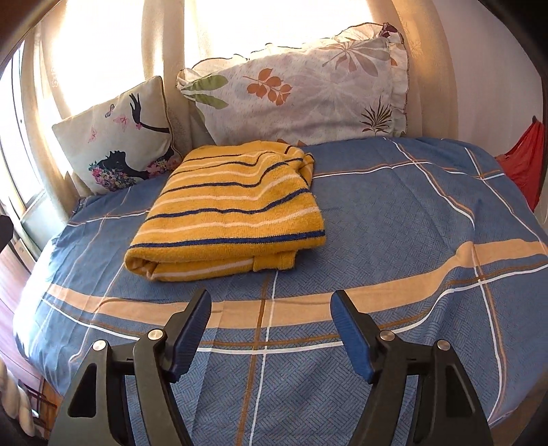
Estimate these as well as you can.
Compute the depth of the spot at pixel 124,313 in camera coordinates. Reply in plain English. The spot at pixel 124,313 has a depth from the camera of 7.0 in.
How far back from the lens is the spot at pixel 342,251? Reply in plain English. The camera sees the spot at pixel 342,251 at a depth of 7.6 in.
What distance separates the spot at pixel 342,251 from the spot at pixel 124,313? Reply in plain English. The estimated distance from the spot at pixel 124,313 to the spot at pixel 342,251 is 9.4 in.
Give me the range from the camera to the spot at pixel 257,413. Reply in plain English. Measured from the camera, the spot at pixel 257,413 is 3.9 in away.
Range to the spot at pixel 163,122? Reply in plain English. The spot at pixel 163,122 is at a depth of 14.4 in.
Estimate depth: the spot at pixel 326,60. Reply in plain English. The distance between the lens and the spot at pixel 326,60 is 11.0 in.
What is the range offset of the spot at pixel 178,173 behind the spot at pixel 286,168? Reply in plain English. With the spot at pixel 286,168 set to zero depth, the spot at pixel 178,173 sits at 2.2 in.
